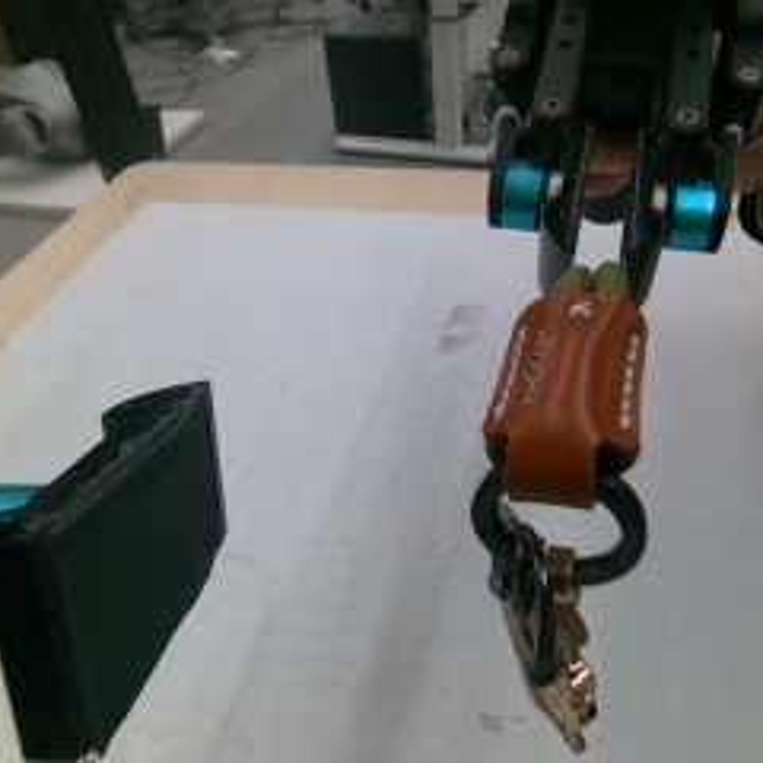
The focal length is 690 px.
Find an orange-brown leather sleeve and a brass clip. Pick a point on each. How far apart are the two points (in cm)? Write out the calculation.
Orange-brown leather sleeve: pixel (567, 389), depth ~ 10.2 cm
Brass clip: pixel (551, 646), depth ~ 10.7 cm
Difference across the image ~ 4.0 cm
Depth difference = 10.7 - 10.2 = 0.5 cm
Distance = sqrt(difference across the image**2 + depth difference**2) = sqrt(4.0**2 + 0.5**2) = 4.0 cm
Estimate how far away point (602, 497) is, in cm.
10.0
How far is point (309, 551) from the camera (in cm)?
31.8
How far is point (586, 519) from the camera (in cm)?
32.4
